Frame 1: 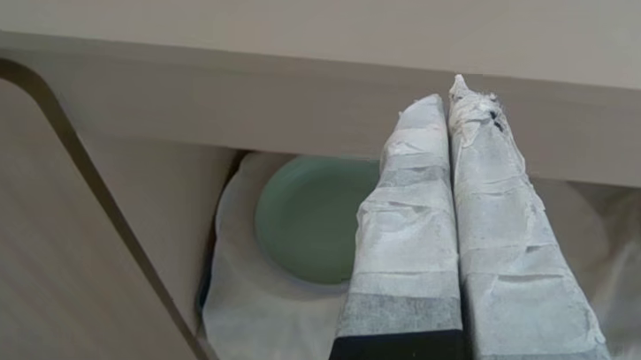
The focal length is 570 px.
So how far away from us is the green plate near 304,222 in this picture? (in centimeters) 74.5 cm
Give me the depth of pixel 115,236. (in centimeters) 50.6 cm
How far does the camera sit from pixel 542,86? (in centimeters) 29.5 cm
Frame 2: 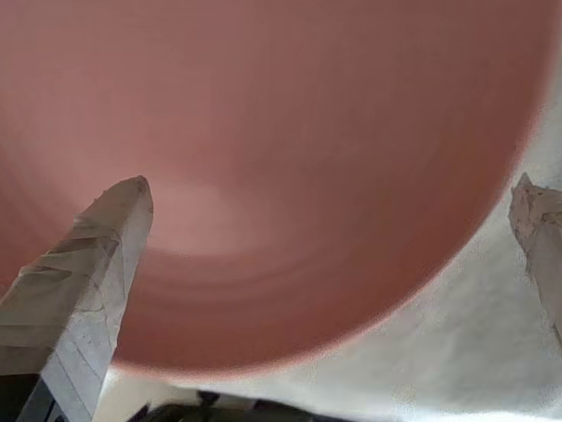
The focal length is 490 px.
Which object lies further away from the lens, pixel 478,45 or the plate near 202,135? the plate near 202,135
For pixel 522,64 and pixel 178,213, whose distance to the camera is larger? pixel 178,213
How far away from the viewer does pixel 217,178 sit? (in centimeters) 15.5 cm
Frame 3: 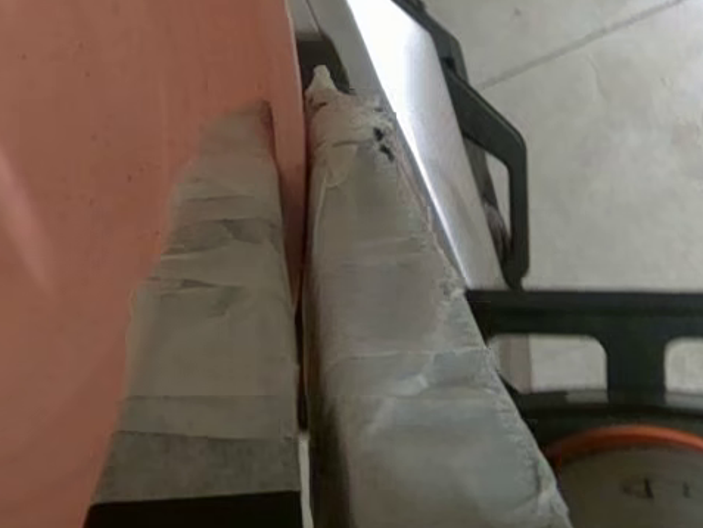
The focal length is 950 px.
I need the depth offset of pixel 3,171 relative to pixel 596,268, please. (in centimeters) -94.1 cm
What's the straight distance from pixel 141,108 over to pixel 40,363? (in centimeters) 5.5 cm
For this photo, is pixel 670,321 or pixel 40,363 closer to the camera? pixel 40,363
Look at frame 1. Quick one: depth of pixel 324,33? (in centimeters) 32.2 cm
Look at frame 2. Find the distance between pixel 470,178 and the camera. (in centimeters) 12.4 cm
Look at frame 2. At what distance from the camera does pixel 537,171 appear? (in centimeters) 13.2 cm
